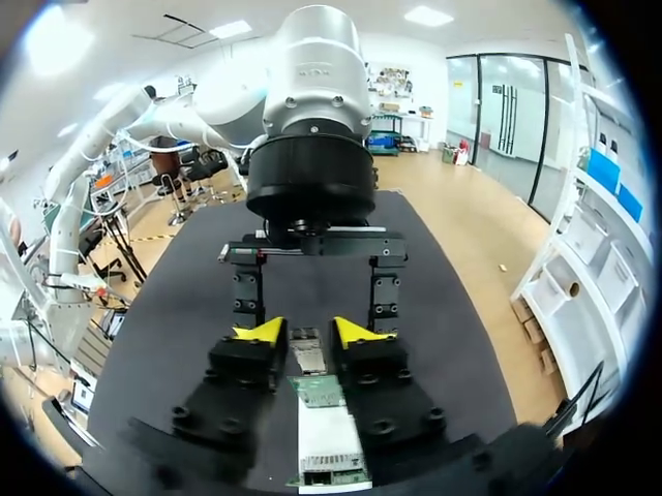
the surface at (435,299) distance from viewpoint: 13 inches
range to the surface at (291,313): 13 inches
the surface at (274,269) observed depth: 16 inches
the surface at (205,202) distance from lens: 96 inches
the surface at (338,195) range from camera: 4 inches
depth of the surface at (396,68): 106 inches
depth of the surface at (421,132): 135 inches
